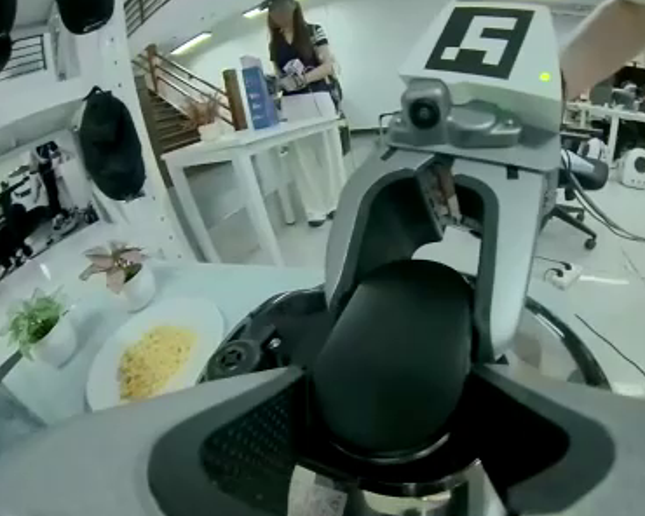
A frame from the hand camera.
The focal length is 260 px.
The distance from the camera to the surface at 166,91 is 398.3 centimetres.
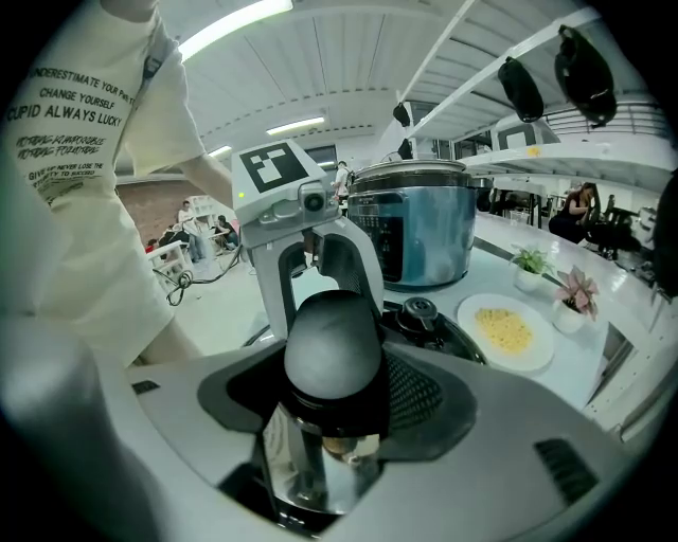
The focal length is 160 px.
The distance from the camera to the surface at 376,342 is 8.2 centimetres.
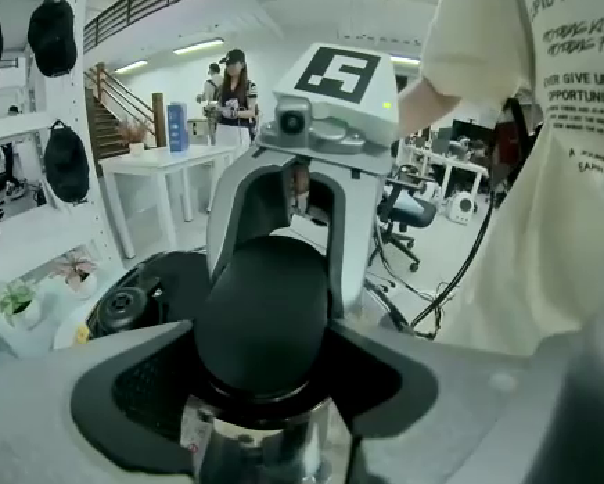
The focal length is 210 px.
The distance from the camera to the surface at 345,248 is 11.4 centimetres.
